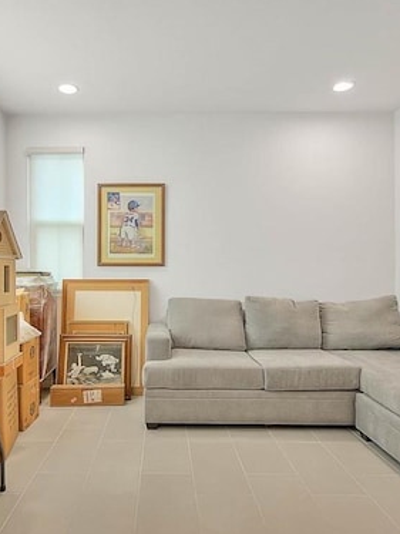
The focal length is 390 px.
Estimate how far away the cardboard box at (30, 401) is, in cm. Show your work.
Endpoints: (29, 380), (28, 427)
True span ≈ 35.4 cm
Span in the image = √((29 − 28)² + (427 − 380)²) = 47 px
Distance = focal length × true span ÷ span in the image = 390 × 35.4 ÷ 47 = 293.7 cm
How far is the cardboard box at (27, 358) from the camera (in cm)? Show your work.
Endpoints: (29, 339), (29, 382)
True span ≈ 33.1 cm
Span in the image = 382 − 339 = 43 px
Distance = focal length × true span ÷ span in the image = 390 × 33.1 ÷ 43 = 300.2 cm
